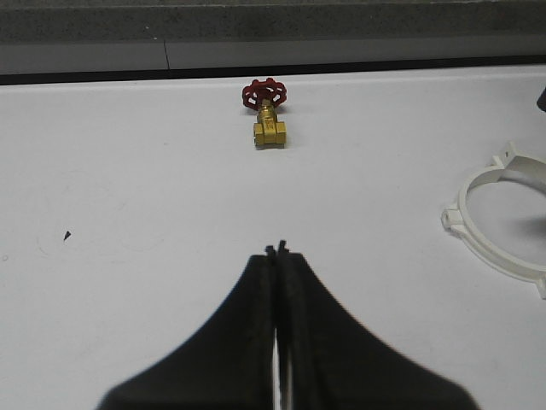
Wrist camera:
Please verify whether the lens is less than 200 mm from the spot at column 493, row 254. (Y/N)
N
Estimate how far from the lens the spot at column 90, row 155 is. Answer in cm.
Its depth is about 44.8 cm.
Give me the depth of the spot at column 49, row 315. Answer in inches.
I'd say 13.2 in.
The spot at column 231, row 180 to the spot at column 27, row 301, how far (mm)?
They're about 206 mm apart.
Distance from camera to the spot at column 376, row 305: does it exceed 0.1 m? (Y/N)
Y
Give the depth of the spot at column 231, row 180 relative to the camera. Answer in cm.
Close to 43.3 cm.
